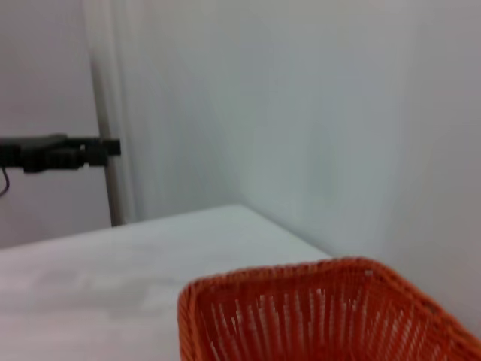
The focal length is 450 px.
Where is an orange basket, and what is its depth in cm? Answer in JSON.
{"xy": [343, 308], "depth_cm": 47.3}
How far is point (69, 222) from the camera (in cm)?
156.4
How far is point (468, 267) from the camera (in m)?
0.470
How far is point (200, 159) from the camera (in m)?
1.060
